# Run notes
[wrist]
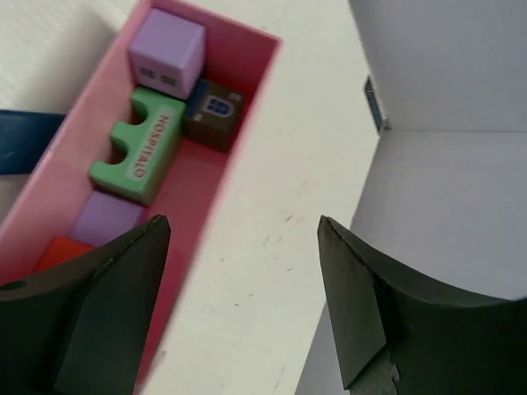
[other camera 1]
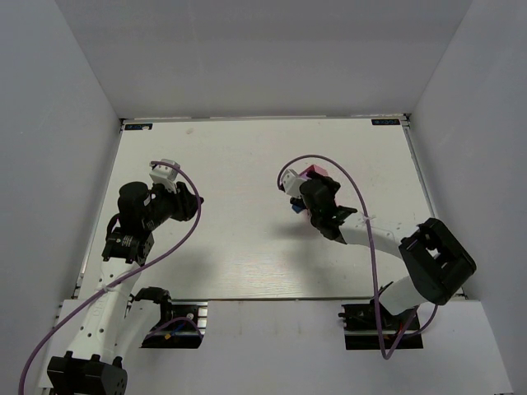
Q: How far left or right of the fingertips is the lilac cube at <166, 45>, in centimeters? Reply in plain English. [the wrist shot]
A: The sideways correction needed to align the end effector with the lilac cube at <166, 45> is 4.0 cm to the left.
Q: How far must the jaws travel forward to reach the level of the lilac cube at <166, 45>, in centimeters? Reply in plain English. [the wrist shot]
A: The axial distance from the jaws to the lilac cube at <166, 45> is 8.3 cm.
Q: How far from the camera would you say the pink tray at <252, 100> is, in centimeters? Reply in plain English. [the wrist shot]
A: From the lens, the pink tray at <252, 100> is about 21.0 cm away.
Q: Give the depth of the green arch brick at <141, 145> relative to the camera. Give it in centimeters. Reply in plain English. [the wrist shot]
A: The distance between the lens and the green arch brick at <141, 145> is 18.4 cm.
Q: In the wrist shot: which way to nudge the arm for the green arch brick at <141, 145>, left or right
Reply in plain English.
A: To reach the green arch brick at <141, 145>, the hand has to go left.
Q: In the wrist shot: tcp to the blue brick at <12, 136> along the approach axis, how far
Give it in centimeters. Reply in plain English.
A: The approach depth from the fingertips to the blue brick at <12, 136> is about 3.6 cm.
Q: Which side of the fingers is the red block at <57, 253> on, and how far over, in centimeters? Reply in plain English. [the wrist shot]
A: Compared with the fingertips, the red block at <57, 253> sits off to the side by 8.7 cm to the left.
